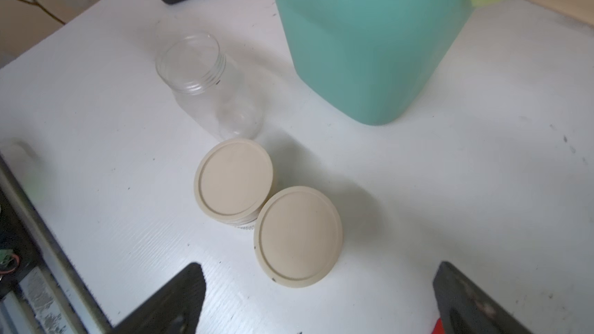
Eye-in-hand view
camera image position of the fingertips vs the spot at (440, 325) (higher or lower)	higher
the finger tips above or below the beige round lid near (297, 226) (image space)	below
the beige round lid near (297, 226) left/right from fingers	1.8 cm left
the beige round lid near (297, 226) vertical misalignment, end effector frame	7.1 cm down
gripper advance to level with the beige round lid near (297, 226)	9.7 cm
